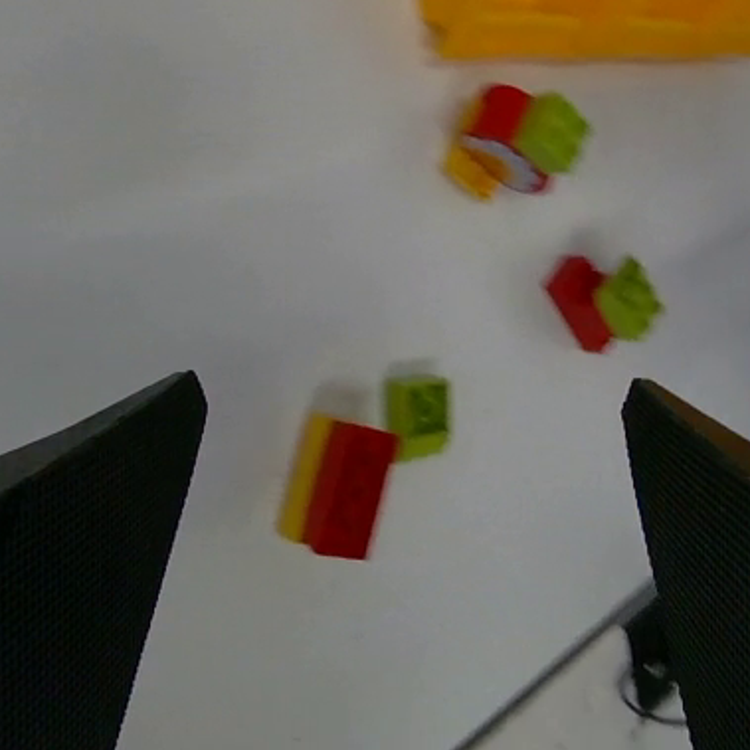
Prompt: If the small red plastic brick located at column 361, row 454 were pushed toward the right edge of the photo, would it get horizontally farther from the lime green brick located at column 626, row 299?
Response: no

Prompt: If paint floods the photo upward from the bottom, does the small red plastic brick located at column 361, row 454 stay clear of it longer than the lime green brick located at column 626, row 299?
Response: no

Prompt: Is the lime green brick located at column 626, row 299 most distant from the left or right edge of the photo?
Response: left

